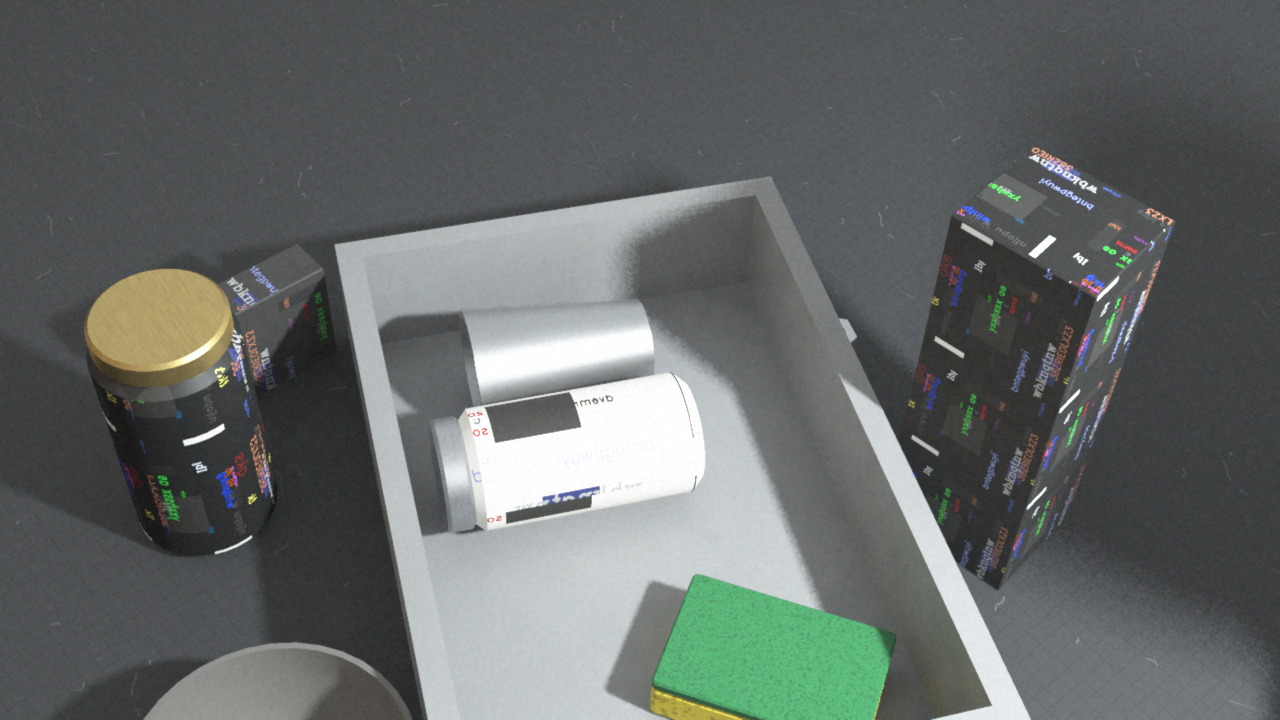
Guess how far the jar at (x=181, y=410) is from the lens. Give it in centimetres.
about 76.7 cm
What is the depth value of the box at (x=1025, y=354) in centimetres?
about 74.1 cm
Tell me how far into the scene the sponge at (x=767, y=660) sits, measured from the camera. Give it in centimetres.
about 78.5 cm
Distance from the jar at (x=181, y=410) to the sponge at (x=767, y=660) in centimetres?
about 30.7 cm
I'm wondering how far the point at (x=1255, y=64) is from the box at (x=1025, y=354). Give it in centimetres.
about 55.4 cm
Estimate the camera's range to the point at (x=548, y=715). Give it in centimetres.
about 79.4 cm
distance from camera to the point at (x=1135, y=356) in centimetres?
about 97.4 cm
